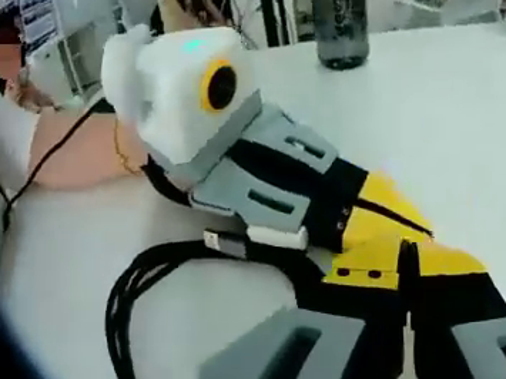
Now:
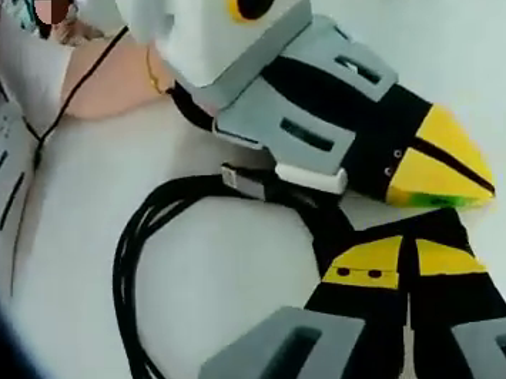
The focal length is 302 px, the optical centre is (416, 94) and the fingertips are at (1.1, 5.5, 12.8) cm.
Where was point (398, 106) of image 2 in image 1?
[341, 175]
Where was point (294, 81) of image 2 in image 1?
[254, 159]
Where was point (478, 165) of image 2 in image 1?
[415, 217]
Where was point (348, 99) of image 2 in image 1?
[299, 171]
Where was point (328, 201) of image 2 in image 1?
[296, 256]
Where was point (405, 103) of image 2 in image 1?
[347, 172]
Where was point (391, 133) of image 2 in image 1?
[338, 196]
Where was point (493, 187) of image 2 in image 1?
[431, 232]
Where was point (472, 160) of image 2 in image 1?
[410, 213]
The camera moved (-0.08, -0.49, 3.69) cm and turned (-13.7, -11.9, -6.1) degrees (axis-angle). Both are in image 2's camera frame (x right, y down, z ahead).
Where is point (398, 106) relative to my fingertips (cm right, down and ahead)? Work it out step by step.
Same point in image 1: (341, 175)
Lens distortion: too large to triangulate
Depth by eye ~ 14.3 cm
Right of the camera = (x - centre x) * depth / focal length = (398 - 416) * 14.3 / 302 = -0.9 cm
Down from the camera = (y - centre y) * depth / focal length = (106 - 94) * 14.3 / 302 = 0.6 cm
Offset = (right, down, depth) - fingertips = (-0.9, 0.6, 14.3) - (1.1, 5.5, 12.8) = (-2.0, -4.9, 1.5) cm
Would closing now pinch that exact spot? no
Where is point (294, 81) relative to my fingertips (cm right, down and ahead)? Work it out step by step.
Same point in image 1: (254, 159)
Lens distortion: too large to triangulate
Depth by eye ~ 14.1 cm
Right of the camera ~ -6.0 cm
Down from the camera ~ -0.6 cm
Offset = (right, down, depth) - fingertips = (-6.0, -0.6, 14.1) - (1.1, 5.5, 12.8) = (-7.1, -6.1, 1.3) cm
Would closing now pinch that exact spot? no
